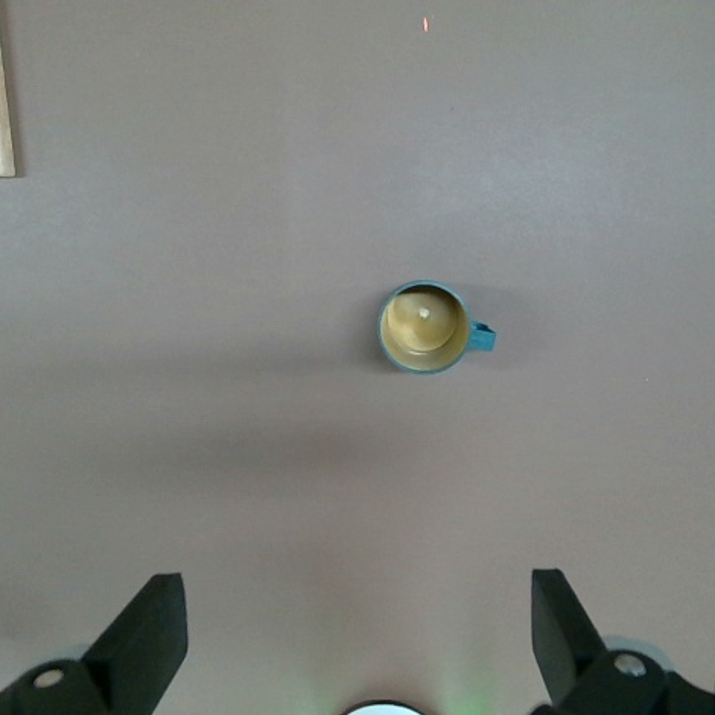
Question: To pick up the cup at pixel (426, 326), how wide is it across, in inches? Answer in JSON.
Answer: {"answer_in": 3.6}

